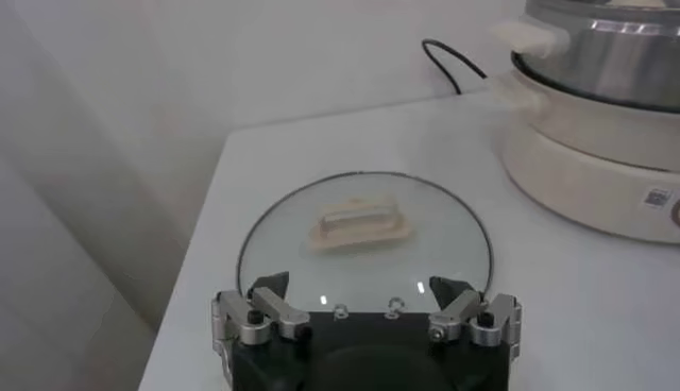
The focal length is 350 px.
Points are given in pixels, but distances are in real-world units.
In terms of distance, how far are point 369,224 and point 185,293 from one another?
0.219 meters

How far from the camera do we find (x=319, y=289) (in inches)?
14.40

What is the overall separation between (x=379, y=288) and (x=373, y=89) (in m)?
0.423

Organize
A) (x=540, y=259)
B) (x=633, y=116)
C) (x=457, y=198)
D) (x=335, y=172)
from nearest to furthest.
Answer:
(x=633, y=116) → (x=540, y=259) → (x=457, y=198) → (x=335, y=172)

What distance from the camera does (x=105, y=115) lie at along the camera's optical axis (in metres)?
0.624

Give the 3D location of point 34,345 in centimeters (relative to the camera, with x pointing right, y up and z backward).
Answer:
(-44.8, -21.6, -50.5)

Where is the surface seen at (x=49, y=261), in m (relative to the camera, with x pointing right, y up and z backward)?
(-0.463, -0.102, -0.547)

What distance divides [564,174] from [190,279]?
16.98 inches

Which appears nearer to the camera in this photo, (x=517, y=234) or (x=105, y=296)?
(x=517, y=234)

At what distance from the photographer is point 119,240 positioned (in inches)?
31.34

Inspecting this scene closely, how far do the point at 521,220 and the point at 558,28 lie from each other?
0.205 m

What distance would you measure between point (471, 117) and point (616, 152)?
0.301 m

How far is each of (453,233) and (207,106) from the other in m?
0.491

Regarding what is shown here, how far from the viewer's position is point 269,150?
0.602 m

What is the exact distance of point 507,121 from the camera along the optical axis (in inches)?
22.93

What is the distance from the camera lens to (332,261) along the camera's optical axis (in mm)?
387

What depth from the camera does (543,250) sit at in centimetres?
37.2

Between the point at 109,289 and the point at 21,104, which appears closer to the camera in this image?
the point at 21,104

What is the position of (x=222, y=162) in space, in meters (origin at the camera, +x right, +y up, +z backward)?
(-0.202, 0.059, -0.591)

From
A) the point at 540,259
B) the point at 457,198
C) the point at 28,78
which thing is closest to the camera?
the point at 540,259

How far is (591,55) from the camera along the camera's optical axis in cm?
30.1

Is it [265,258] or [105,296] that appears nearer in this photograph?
[265,258]

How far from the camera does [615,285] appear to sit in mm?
329
